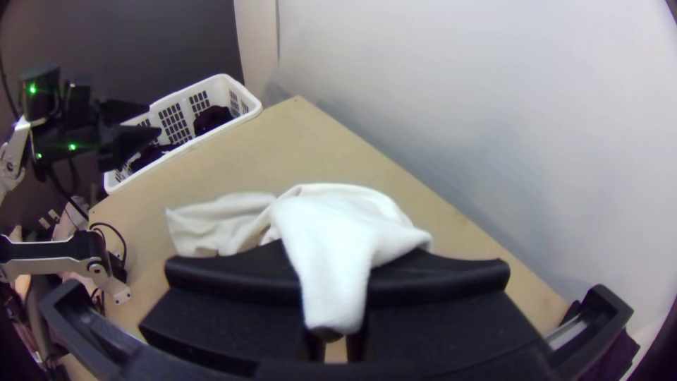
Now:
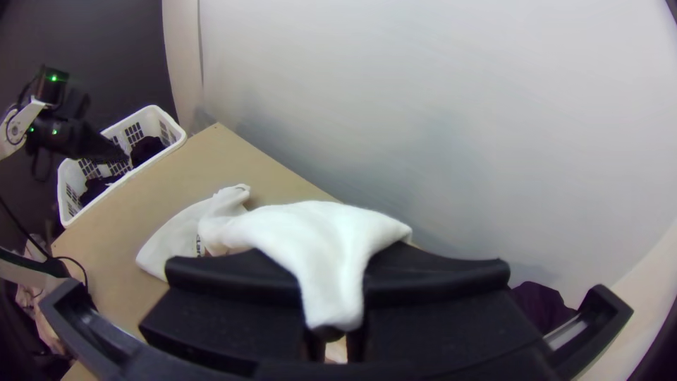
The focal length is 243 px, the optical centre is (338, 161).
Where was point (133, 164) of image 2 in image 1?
[195, 134]
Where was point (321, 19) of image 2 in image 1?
out of view
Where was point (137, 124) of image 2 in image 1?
[203, 93]
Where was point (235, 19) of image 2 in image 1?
out of view
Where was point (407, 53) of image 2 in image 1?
[524, 39]
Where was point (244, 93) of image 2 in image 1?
[328, 66]
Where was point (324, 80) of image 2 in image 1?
[427, 57]
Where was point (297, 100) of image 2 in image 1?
[393, 78]
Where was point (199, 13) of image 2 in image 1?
out of view
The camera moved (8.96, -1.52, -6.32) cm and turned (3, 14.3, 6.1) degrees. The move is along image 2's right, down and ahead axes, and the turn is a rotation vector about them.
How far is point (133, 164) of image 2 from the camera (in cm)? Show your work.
Match in image 1: (195, 134)
Lens distortion: too large to triangulate
Depth by eye ≈ 70.4 cm
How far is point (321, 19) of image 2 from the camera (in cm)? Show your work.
Match in image 1: out of view, so can't triangulate
Depth by eye ≈ 52.1 cm
